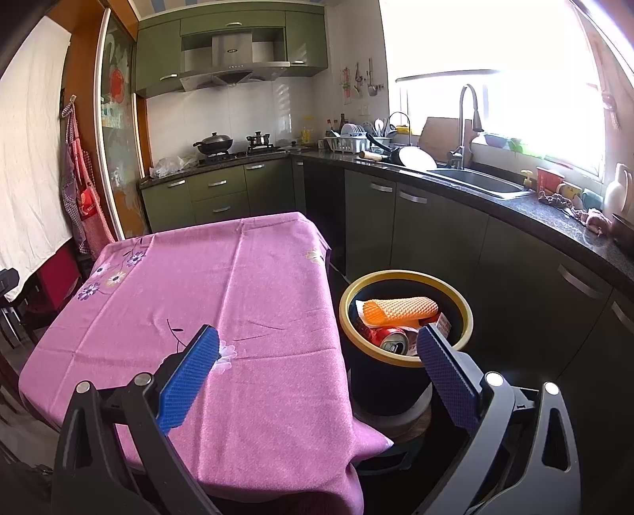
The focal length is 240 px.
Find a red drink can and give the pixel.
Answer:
(390, 337)

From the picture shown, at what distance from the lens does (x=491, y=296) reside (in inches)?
21.96

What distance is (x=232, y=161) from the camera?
1.758m

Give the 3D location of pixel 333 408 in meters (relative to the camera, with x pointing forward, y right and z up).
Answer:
(0.201, 0.019, -0.139)

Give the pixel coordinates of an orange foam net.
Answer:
(400, 310)

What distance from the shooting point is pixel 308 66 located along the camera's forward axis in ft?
5.599

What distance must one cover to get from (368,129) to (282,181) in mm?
820

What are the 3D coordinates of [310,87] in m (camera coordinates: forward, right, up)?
(2.133, -0.039, 1.848)

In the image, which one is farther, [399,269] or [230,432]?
[399,269]

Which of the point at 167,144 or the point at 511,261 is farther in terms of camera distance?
the point at 167,144

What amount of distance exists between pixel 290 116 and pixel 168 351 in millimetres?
2525

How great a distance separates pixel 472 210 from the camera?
0.571m

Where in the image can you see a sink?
[476, 184]

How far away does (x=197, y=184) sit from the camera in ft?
5.636

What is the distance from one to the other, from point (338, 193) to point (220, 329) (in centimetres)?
114.0

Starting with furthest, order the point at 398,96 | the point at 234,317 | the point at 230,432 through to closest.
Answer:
the point at 398,96, the point at 234,317, the point at 230,432

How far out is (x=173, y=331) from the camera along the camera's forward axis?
0.973 ft

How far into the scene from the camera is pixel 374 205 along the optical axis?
1.026 meters

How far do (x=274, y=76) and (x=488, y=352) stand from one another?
8.439 ft

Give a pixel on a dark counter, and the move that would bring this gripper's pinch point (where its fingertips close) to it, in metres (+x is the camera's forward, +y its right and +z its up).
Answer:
(515,206), offset (0.335, 0.523, 0.179)

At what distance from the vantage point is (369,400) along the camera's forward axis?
1.435 feet
